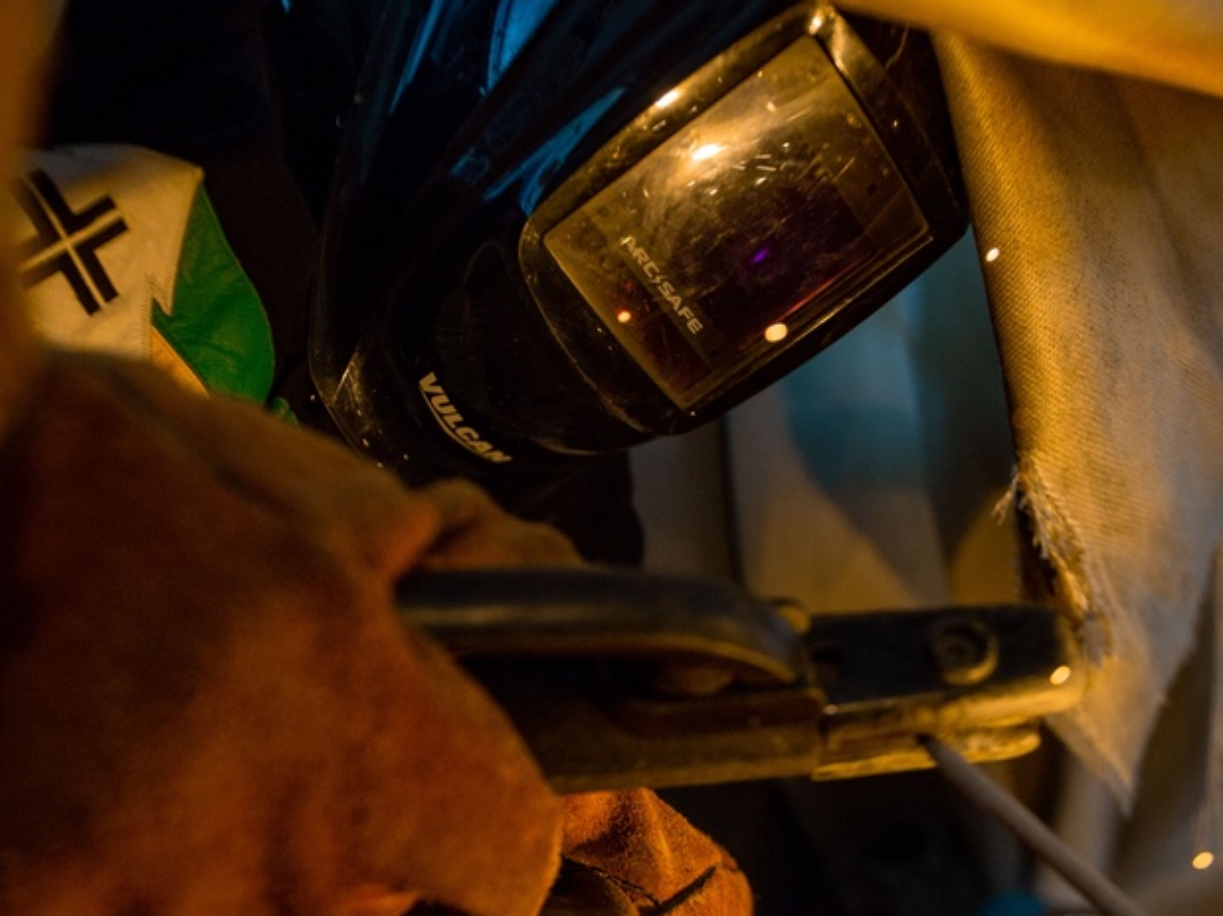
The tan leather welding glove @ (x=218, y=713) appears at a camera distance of 26.5 cm.
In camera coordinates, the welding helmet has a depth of 49.4 cm.
